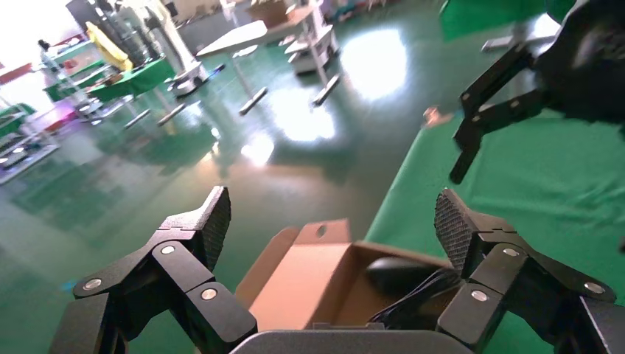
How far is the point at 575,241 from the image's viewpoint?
0.460 metres

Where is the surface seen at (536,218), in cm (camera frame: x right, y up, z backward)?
(35.8, -6.1, -50.9)

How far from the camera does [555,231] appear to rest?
0.482 m

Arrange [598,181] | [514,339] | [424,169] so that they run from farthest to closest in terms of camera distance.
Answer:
[424,169], [598,181], [514,339]

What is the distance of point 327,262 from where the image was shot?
537mm

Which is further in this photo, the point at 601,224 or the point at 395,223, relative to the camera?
the point at 395,223

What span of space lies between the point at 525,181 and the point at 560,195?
0.058m

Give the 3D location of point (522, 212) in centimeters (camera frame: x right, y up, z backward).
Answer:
(34.6, -5.3, -52.6)

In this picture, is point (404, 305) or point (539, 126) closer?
point (404, 305)

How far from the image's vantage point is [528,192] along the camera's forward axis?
1.804 feet

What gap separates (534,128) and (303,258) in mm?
541

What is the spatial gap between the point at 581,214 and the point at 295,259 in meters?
0.474

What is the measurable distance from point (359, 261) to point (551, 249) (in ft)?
0.936

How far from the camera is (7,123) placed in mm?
5001

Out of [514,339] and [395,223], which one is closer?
[514,339]

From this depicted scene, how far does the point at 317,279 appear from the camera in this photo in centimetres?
52.0

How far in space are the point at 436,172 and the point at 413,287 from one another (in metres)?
0.289

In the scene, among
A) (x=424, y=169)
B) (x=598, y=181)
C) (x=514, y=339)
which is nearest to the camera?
(x=514, y=339)

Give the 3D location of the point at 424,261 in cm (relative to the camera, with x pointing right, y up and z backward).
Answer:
(16.4, -11.9, -47.1)

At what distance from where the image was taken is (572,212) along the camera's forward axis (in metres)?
0.495

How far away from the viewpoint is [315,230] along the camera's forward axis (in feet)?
2.085

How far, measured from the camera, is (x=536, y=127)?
656mm

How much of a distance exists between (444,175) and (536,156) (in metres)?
0.166
